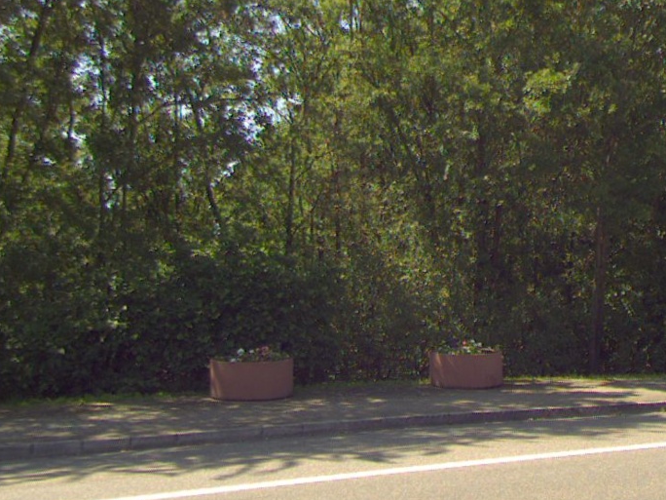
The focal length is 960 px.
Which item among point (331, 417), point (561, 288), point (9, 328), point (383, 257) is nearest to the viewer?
point (331, 417)

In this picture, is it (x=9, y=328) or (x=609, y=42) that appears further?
(x=609, y=42)

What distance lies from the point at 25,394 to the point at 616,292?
1128 cm

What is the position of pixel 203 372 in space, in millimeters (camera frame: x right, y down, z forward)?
(-2028, 1879, 15491)

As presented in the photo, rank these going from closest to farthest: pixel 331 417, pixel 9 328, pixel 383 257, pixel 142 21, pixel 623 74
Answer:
pixel 331 417 → pixel 9 328 → pixel 142 21 → pixel 383 257 → pixel 623 74

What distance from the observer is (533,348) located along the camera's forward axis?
1820 centimetres

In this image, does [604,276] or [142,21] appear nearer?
[142,21]

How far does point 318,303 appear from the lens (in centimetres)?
1600

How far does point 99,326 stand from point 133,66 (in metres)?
3.67

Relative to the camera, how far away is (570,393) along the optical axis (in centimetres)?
1341

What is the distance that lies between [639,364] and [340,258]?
6738 mm

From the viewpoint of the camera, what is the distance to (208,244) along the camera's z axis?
16697 millimetres

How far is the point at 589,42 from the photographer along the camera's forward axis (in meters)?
15.9

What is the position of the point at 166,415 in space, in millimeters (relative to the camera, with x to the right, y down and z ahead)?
(-1924, 1868, 11469)

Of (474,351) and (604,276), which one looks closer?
(474,351)

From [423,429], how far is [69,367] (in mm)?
5734

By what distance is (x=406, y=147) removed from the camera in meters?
19.2

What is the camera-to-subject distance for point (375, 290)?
691 inches

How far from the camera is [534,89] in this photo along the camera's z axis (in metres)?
15.7

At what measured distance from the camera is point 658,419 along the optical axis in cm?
1128

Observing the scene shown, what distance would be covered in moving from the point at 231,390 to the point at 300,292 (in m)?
2.61

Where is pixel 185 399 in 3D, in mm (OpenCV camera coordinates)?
(-1920, 1881, 12833)

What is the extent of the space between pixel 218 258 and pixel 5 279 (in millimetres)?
3193
